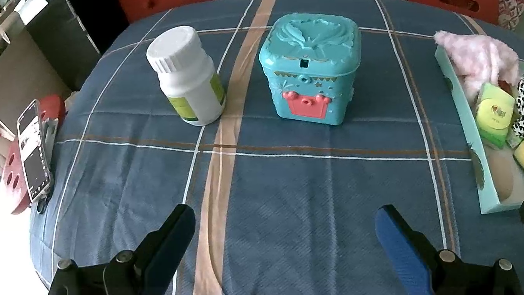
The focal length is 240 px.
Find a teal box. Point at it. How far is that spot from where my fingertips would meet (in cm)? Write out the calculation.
Where the fingertips would meet: at (283, 204), depth ≈ 13.1 cm
Teal box: at (309, 55), depth ≈ 16.8 cm
Ahead = object depth - fingertip depth = 16.8 - 13.1 = 3.7 cm
Right of the fingertips ≈ 1.9 cm
Down from the fingertips ≈ -10.0 cm
Total distance = √(ahead² + right² + down²) = √(3.7² + 1.9² + (-10.0)²) = 10.8 cm
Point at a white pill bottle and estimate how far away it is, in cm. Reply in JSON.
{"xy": [189, 81], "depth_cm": 19.6}
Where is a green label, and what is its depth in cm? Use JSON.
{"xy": [181, 105], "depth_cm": 21.5}
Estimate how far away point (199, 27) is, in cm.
35.6
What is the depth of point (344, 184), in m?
0.20
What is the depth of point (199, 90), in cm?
20.8
